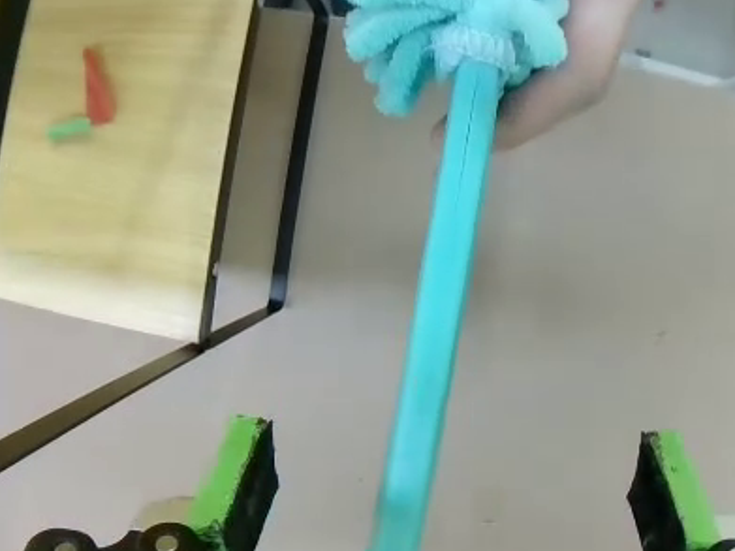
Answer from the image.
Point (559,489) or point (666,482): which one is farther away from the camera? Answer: point (559,489)
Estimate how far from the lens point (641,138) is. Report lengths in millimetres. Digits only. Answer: 435
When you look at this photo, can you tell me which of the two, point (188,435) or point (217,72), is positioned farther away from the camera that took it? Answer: point (188,435)
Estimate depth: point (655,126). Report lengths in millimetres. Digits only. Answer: 433
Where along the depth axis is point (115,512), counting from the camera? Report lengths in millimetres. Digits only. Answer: 500
